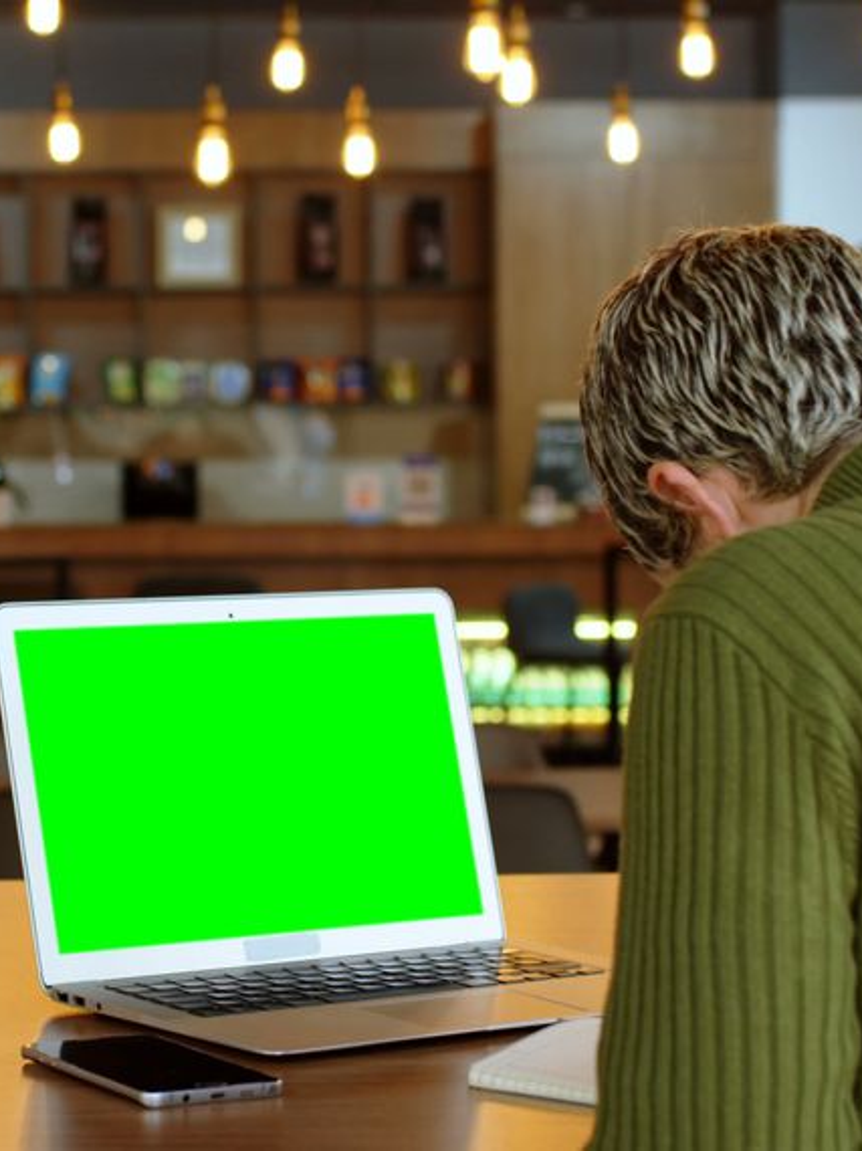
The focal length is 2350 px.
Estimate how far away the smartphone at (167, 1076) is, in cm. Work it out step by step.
Edges: (23, 1052), (281, 1087)
True size across the line of sight ≈ 17.7 cm
Size in the image = √((281 - 23)² + (1087 - 1052)²) = 260 px
Depth = focal length × true size / size in the image = 2350 × 17.7 / 260 = 160.0 cm
